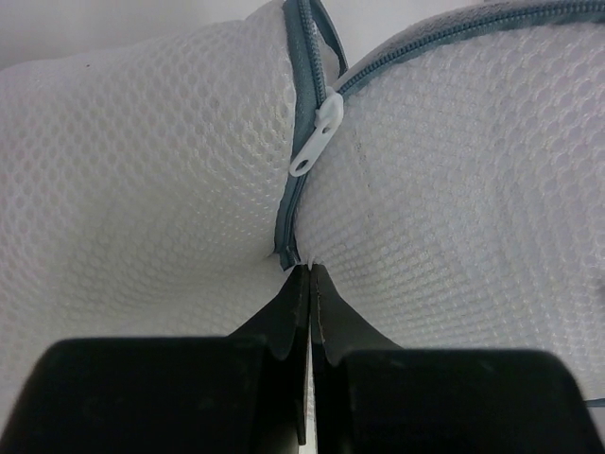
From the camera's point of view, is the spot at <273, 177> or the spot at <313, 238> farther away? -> The spot at <313, 238>.
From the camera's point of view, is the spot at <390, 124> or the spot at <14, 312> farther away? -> The spot at <14, 312>.
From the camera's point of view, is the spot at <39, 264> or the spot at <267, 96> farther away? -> The spot at <39, 264>.
